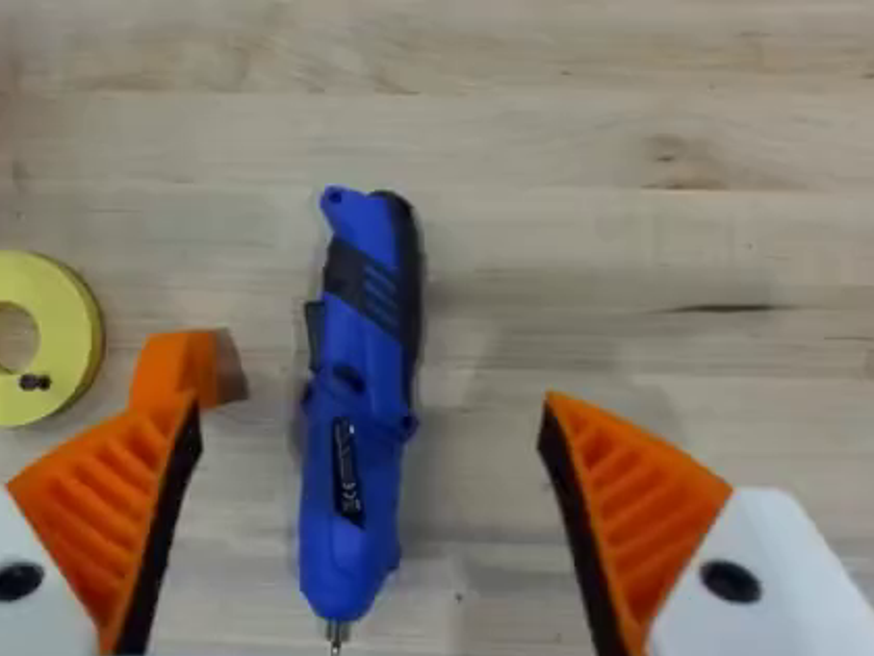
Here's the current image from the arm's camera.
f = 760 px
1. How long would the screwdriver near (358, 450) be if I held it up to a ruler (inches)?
8.5 in.
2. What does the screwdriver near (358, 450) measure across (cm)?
5.4 cm.
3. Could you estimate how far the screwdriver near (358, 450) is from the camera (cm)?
34.6 cm.
